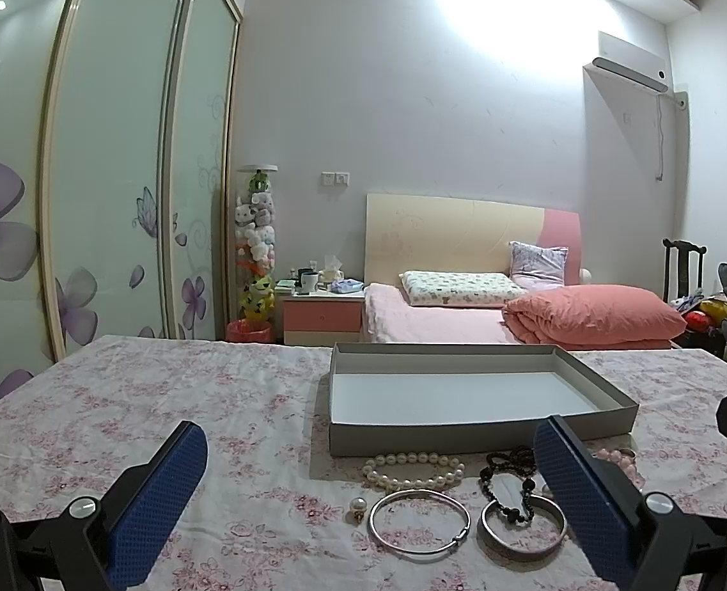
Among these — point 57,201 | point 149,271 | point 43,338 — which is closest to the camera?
point 43,338

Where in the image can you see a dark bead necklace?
(513, 475)

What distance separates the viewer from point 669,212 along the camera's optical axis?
2537mm

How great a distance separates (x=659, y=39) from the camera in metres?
2.205

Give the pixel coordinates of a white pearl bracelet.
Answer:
(414, 468)

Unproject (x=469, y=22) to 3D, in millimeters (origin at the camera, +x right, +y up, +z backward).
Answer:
(722, 1903, -2195)

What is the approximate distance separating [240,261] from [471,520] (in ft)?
7.217

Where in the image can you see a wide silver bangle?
[522,526]

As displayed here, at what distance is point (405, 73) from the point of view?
89.33 inches

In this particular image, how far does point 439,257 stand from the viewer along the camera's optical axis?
7.972ft

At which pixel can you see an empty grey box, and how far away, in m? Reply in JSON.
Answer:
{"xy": [474, 399], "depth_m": 0.443}

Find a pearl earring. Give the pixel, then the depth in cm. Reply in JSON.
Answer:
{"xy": [357, 509], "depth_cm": 25.3}

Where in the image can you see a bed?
(499, 309)

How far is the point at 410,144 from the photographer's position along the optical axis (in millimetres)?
2366

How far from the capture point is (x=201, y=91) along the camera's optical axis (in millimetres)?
1740

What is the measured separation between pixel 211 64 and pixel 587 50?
2.661 m

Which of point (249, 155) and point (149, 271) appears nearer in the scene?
point (149, 271)

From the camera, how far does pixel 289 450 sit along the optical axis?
0.330 meters

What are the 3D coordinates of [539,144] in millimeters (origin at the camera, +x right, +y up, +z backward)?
(1210, 1054, -2395)

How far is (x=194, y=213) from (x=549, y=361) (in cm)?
182.1

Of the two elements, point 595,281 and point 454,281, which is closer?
point 454,281

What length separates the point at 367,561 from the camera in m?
0.210

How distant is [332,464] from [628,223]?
3117mm
